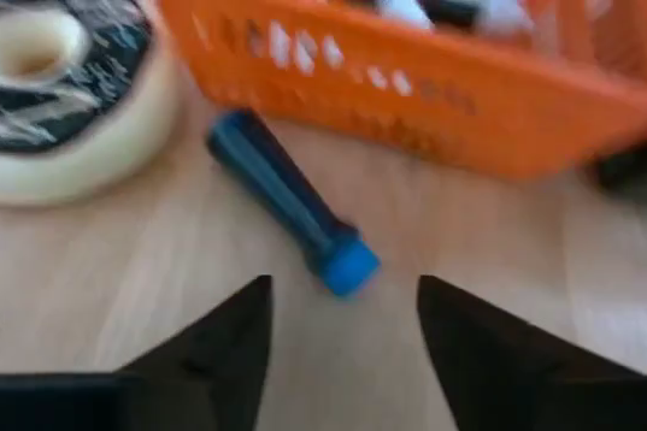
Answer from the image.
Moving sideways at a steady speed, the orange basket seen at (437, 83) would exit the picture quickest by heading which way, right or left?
right
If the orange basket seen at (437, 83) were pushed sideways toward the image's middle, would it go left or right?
left
